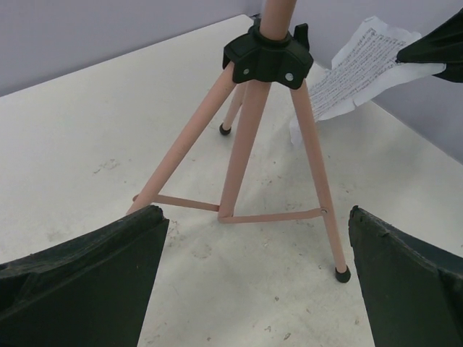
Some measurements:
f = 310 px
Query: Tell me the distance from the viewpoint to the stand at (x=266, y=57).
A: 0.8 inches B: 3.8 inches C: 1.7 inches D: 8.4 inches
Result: D: 8.4 inches
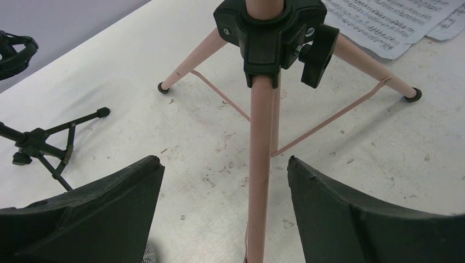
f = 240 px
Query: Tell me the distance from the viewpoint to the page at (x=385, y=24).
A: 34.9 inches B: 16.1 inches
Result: B: 16.1 inches
